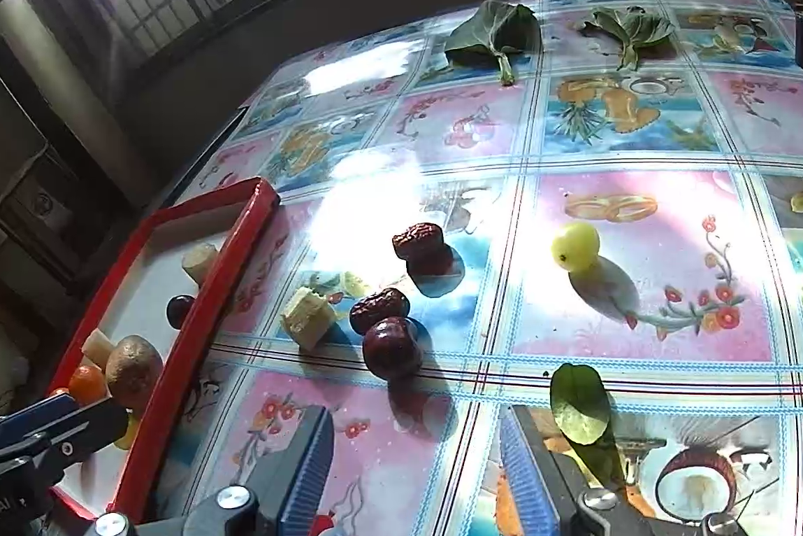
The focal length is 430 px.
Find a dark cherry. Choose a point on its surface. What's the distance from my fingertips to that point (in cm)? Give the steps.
Where the fingertips would meet: at (418, 428), depth ≈ 12.9 cm
Dark cherry: at (390, 348), depth ≈ 19.1 cm
Ahead = object depth - fingertip depth = 19.1 - 12.9 = 6.2 cm
Right of the fingertips ≈ -1.2 cm
Down from the fingertips ≈ -1.9 cm
Distance = sqrt(ahead^2 + right^2 + down^2) = sqrt(6.2^2 + (-1.2)^2 + (-1.9)^2) = 6.6 cm
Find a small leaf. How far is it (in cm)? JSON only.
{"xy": [580, 402], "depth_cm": 16.3}
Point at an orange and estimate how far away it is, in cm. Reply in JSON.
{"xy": [87, 383], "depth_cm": 27.2}
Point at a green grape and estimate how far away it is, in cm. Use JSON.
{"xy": [576, 244], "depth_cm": 18.9}
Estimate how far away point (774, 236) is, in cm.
16.4
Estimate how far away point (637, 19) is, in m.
0.32
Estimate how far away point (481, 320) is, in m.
0.21
